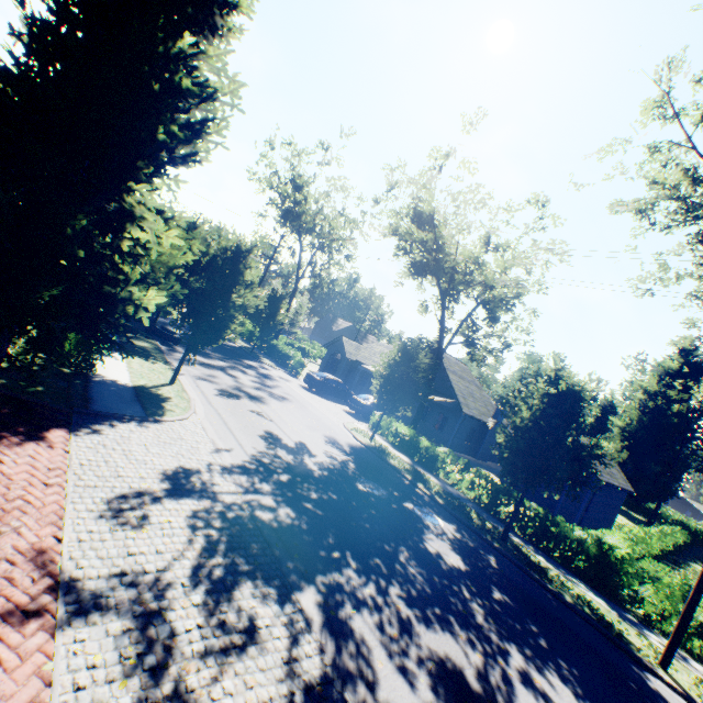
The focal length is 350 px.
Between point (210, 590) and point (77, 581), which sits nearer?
point (77, 581)

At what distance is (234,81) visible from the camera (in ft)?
31.5

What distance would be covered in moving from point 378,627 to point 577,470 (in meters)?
10.1

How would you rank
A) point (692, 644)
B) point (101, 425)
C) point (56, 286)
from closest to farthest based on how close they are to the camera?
1. point (56, 286)
2. point (101, 425)
3. point (692, 644)

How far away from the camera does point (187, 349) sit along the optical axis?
1334cm

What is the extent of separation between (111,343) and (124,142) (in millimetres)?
5075

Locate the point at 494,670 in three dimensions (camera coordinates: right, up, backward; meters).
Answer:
(2.59, -5.77, -6.35)

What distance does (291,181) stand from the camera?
3600 centimetres

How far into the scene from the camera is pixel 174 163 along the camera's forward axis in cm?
950

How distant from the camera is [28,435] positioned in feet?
22.0

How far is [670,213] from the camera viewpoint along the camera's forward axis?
50.5 feet

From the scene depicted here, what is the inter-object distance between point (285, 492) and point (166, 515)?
342 centimetres

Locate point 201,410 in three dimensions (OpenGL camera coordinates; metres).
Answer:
(-5.28, -2.07, -12.38)

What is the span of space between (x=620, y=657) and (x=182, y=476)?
1174 centimetres

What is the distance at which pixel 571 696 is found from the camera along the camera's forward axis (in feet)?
21.7

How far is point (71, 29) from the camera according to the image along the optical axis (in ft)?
22.1

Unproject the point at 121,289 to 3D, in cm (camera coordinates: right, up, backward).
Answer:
(-529, 143, -809)

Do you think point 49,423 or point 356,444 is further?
point 356,444

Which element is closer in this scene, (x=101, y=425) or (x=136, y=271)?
(x=136, y=271)

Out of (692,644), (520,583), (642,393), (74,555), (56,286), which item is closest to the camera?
(74,555)

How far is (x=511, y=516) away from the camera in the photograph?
13.2 meters

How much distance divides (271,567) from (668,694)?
10011 millimetres

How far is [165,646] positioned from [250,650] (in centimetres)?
106
